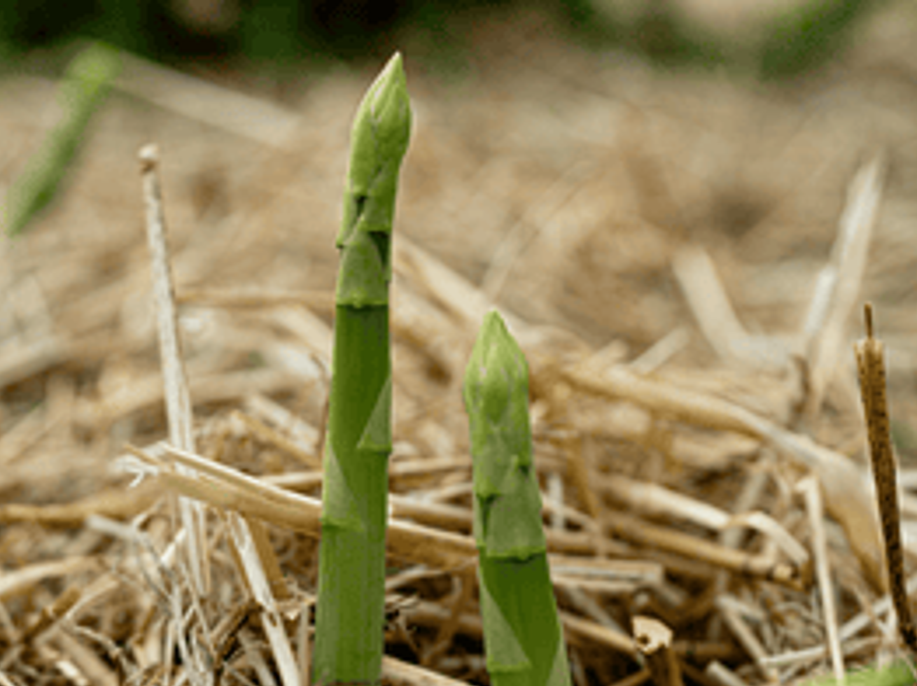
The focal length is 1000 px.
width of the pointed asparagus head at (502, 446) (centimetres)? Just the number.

1.1

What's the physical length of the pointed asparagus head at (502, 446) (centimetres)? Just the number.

4.7

